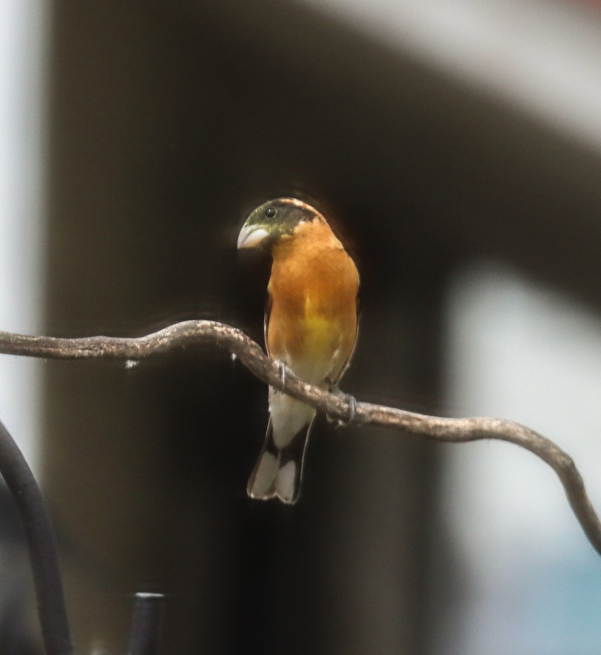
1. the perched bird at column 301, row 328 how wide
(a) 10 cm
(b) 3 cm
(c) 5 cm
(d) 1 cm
(c) 5 cm
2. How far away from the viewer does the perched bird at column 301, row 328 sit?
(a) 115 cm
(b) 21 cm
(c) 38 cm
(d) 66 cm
(d) 66 cm
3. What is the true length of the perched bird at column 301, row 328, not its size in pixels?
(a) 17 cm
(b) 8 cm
(a) 17 cm
